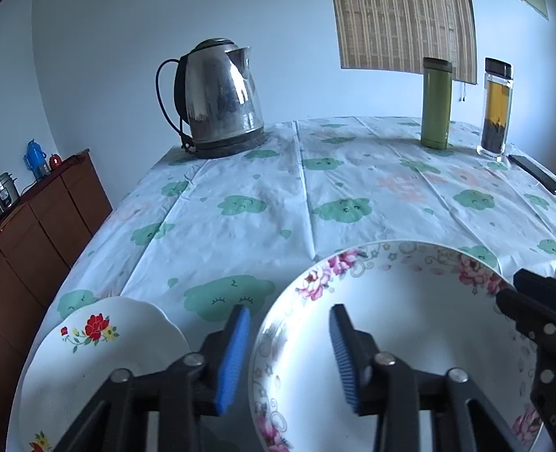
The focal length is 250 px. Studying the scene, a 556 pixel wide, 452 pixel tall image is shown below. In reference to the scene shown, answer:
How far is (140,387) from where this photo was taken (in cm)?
6.1

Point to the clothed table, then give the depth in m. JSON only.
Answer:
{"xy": [337, 180], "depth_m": 0.328}

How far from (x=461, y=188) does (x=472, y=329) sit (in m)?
0.235

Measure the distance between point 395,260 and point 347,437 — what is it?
0.391 ft

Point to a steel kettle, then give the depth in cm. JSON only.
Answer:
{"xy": [219, 97], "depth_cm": 43.8}

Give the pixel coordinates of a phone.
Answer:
(537, 174)

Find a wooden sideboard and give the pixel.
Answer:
[27,234]

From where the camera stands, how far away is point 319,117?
1.645 m

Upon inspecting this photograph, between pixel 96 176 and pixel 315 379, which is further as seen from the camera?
pixel 96 176

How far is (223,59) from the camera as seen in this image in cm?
39.7

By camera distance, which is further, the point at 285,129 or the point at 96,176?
the point at 96,176

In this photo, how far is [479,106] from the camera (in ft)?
4.686

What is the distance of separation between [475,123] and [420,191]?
6.887 feet

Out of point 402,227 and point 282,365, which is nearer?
point 282,365

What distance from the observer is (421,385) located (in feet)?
0.192

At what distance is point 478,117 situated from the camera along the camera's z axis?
1.480 m

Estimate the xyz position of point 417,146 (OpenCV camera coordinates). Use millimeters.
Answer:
(269, -161, 422)

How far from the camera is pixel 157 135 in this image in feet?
5.584

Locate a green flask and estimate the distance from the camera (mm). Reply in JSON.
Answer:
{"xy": [436, 101], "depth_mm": 367}

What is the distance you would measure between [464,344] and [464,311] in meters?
0.024

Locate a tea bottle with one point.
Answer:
(498, 105)

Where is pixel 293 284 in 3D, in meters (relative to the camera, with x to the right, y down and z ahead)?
(0.009, 0.033, 0.142)

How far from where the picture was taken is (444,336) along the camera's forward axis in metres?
0.129
